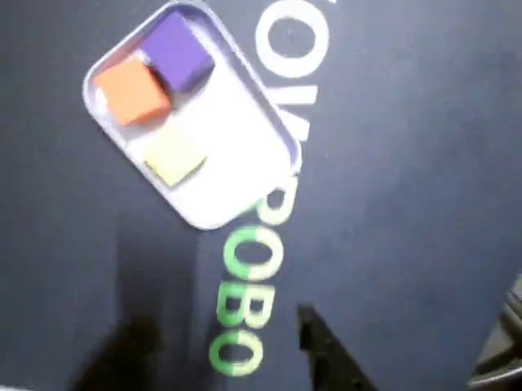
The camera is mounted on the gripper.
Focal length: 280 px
**Estimate the yellow block at [173, 155]'s real width, not how big it looks in the image. In cm, please.**
Close to 2.8 centimeters.

**Please report the distance between the lens and the yellow block at [173, 155]. In cm, please.**
Roughly 16.9 centimeters from the viewpoint.

